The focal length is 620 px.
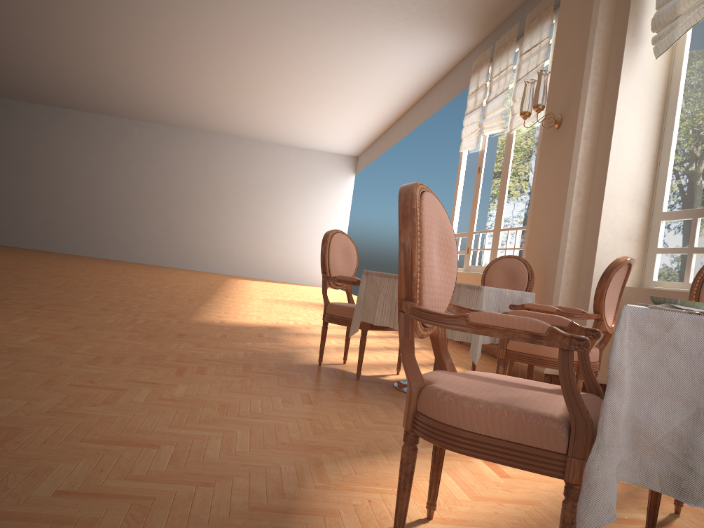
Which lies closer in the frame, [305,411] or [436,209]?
[436,209]

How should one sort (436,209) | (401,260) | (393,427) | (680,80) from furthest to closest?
(680,80), (393,427), (436,209), (401,260)

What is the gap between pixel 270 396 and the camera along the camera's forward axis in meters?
3.03

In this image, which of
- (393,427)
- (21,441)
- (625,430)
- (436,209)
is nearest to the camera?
(625,430)

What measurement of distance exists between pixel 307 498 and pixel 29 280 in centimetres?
694

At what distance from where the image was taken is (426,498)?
192cm

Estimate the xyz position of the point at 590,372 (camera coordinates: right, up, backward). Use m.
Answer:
(0.65, -0.30, -1.68)

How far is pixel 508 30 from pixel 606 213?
14.1 feet

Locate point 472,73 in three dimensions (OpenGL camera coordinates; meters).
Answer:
(1.60, 2.54, -8.30)

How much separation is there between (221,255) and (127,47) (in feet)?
25.9

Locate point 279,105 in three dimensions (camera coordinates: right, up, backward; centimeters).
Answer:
(-160, 348, -1366)

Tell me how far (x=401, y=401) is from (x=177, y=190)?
15.7 meters

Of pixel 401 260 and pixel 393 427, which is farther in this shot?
pixel 393 427

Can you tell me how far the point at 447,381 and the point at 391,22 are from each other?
766cm

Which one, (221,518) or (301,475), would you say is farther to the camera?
(301,475)

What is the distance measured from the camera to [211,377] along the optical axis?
3.31 meters

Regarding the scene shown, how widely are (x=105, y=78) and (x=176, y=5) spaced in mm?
5436

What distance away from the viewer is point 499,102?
7.09 meters

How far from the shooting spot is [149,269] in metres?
14.9

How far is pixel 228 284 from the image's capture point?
1274 centimetres

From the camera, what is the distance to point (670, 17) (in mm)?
3929

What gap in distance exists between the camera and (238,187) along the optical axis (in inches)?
713

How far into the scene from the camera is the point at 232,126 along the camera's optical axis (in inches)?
654
